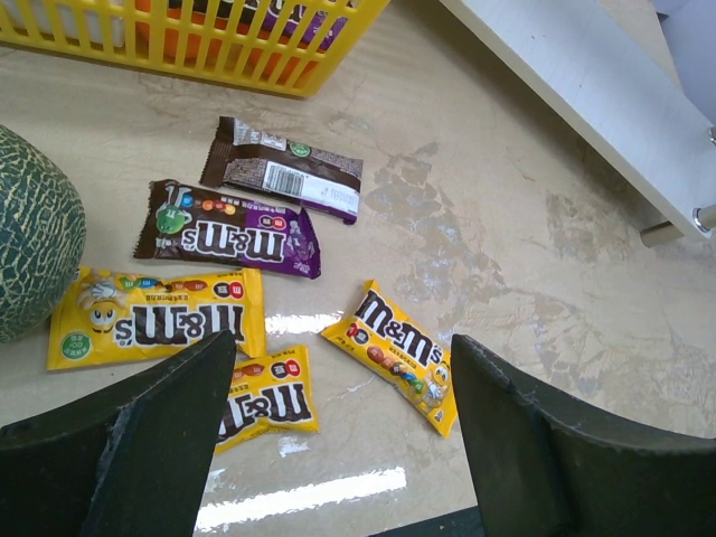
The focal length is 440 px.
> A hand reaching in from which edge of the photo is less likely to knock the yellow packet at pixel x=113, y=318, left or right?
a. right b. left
a
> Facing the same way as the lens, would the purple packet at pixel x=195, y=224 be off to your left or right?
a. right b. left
b
